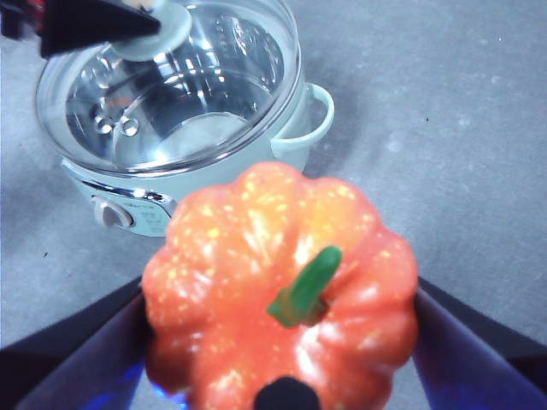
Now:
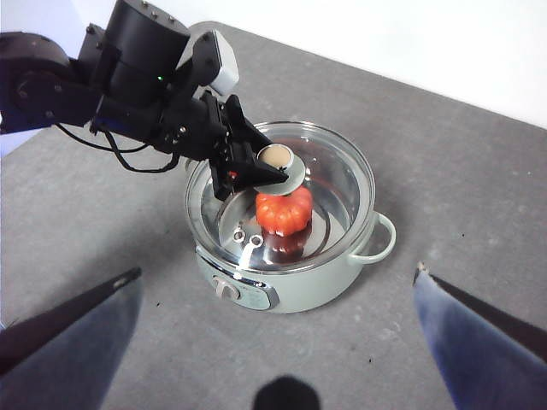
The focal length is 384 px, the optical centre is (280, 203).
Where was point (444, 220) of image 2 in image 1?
[403, 106]
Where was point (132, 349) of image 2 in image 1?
[12, 314]
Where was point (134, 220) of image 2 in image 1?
[13, 158]
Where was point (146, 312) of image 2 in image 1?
[30, 265]
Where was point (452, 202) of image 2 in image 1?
[411, 84]
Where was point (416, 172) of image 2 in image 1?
[365, 56]
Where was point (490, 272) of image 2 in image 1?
[463, 158]
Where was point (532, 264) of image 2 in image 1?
[514, 141]
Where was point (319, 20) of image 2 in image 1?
out of view
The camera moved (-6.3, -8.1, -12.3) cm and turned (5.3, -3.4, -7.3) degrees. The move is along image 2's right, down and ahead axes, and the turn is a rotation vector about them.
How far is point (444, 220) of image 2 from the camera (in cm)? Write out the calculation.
In image 1: (403, 106)
Lens distortion: small
Corrected for the turn = (403, 106) rotated by (-5.3, 3.4, 7.3) degrees = (435, 159)
Disparity in y = 159 - 220 = -61 px
Pixels from centre = 159 - 203 = -44 px
Depth = (focal length * move down - pixels from centre * move ahead) / disparity = (384 * (-8.1) - (-44) * (-12.3)) / (-61) = (-3110.4 - 541.2) / (-61) = -3651.6 / (-61) = 59.9 cm
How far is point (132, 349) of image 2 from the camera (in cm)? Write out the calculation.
In image 1: (12, 314)
Lens distortion: small
Corrected for the turn = (12, 314) rotated by (-5.3, 3.4, 7.3) degrees = (24, 315)
Disparity in x = 24 - 132 = -108 px
Pixels from centre = 24 - 280 = -256 px
Depth = (focal length * move right - pixels from centre * move ahead) / disparity = (384 * (-6.3) - (-256) * (-12.3)) / (-108) = (-2419.2 - 3148.8) / (-108) = -5568 / (-108) = 51.6 cm
